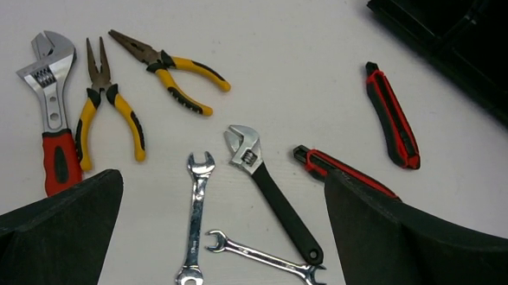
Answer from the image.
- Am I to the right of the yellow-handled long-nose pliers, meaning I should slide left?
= Yes
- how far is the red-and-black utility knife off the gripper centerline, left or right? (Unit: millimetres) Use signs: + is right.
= 218
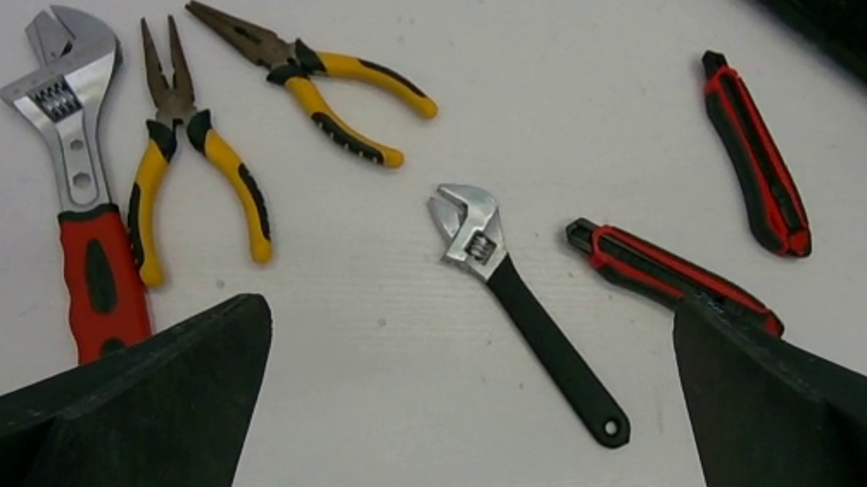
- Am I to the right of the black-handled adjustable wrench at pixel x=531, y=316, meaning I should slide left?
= No
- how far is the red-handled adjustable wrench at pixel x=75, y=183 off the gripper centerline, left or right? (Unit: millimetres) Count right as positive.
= -224
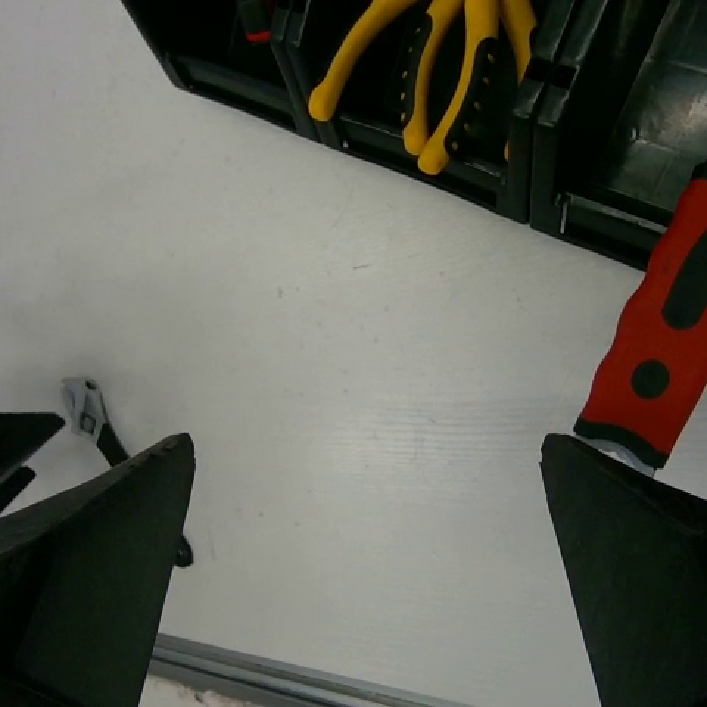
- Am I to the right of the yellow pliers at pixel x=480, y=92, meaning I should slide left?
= No
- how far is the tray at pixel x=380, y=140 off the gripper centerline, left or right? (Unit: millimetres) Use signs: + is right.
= 7
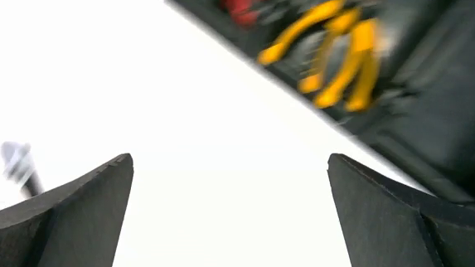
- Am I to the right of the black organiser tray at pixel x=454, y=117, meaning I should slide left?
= No
